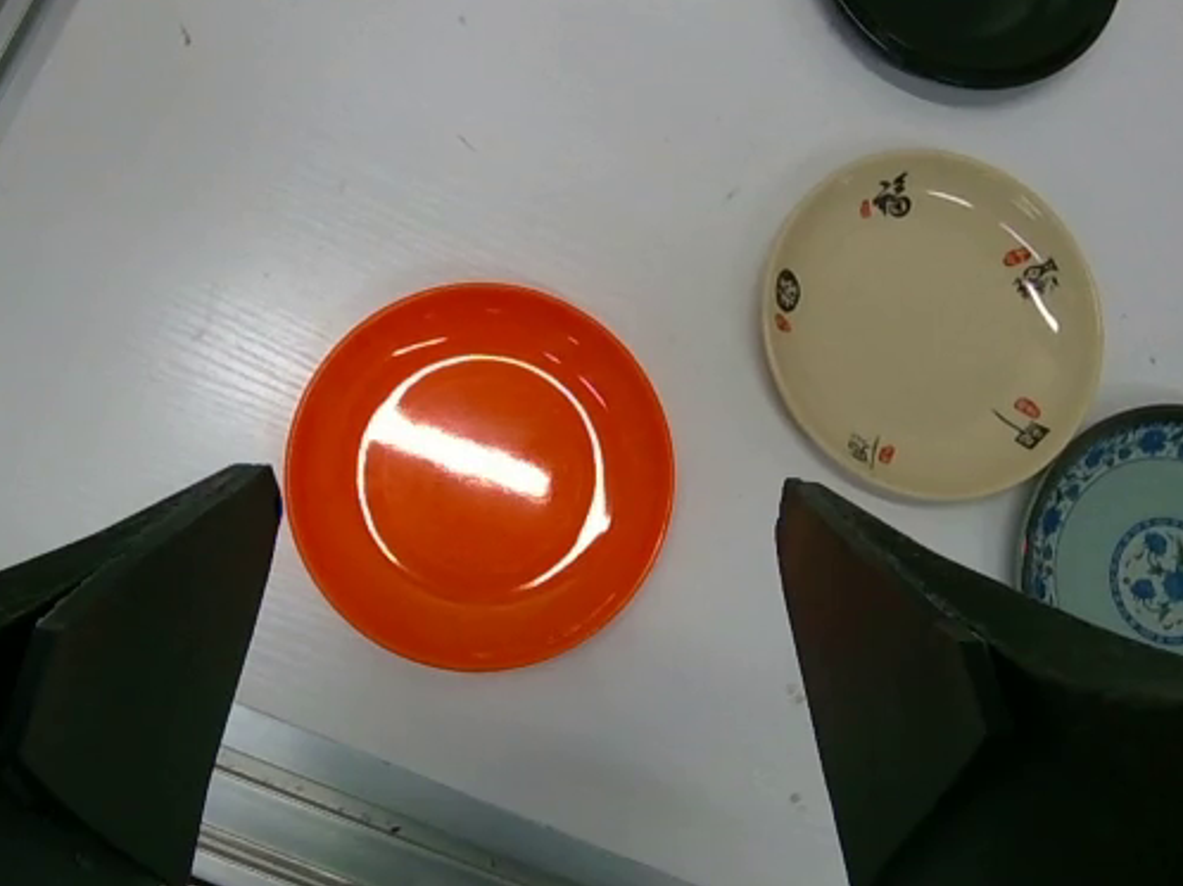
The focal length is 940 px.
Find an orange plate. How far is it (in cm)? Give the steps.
Pixel: (481, 459)
Endpoints: (478, 283), (478, 668)
Size in the image = 668 - 283 = 385 px
Physical size ≈ 14.9 cm
Distance from the camera = focal length × physical size / size in the image = 940 × 14.9 / 385 = 36.4 cm
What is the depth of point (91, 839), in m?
0.094
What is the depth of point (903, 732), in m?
0.094
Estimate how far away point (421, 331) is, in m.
0.371
